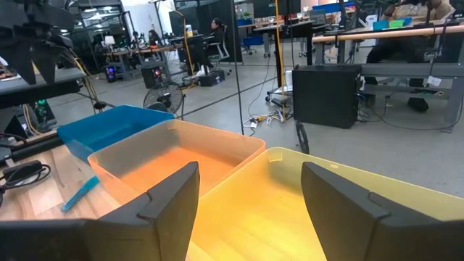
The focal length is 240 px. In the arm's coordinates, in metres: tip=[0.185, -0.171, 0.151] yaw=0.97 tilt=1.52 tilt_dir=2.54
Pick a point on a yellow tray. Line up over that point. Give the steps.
Yellow tray: at (254, 225)
Going straight down, the gripper lands: below the picture
Gap right in the picture ≈ -0.001 m
Gap up in the picture ≈ 0.134 m
Picture right, in the arm's axes = (cos(yaw), sin(yaw)) = (cos(0.97), sin(0.97)) = (0.565, 0.825)
Picture up, in the arm's axes = (-sin(yaw), cos(yaw)) = (-0.825, 0.565)
Move = gap right × picture right + gap up × picture up = -0.001 × (0.565, 0.825) + 0.134 × (-0.825, 0.565) = (-0.111, 0.075) m
New position = tip + move = (0.185, -0.171) + (-0.111, 0.075) = (0.074, -0.096) m
Length of the move = √((-0.111)² + 0.075²) = 0.134 m
Lined up before the move (within 0.02 m)? 0.134 ≥ 0.02, so no
